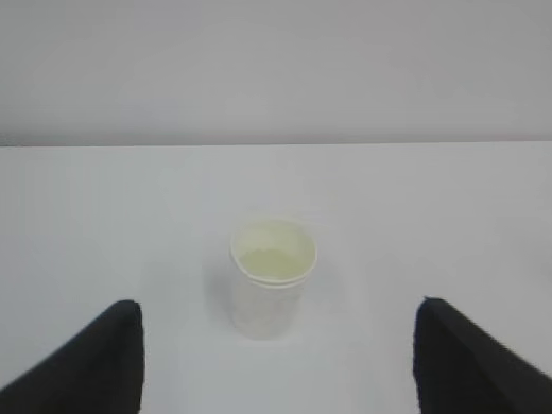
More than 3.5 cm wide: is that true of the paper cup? Yes
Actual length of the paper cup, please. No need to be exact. ~10 cm
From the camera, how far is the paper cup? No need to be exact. ~45 cm
